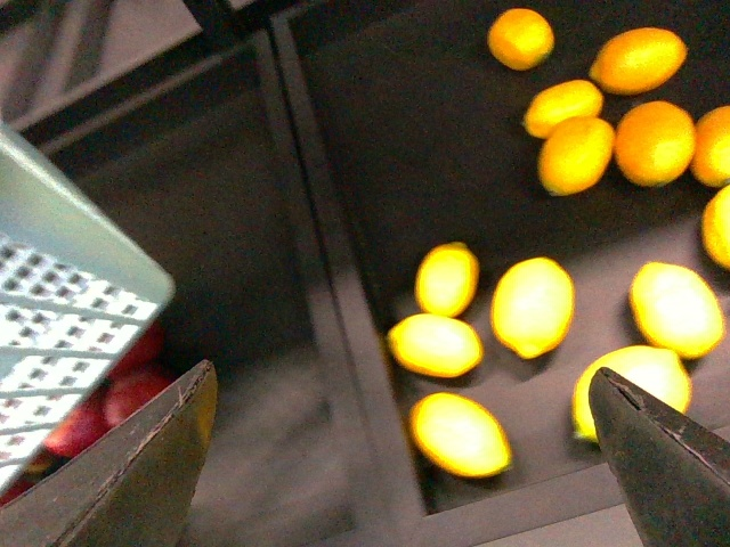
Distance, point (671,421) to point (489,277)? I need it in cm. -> 37.6 cm.
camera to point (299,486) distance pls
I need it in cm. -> 40.9 cm.
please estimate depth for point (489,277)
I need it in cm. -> 44.8 cm.
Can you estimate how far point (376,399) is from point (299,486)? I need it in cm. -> 11.3 cm.
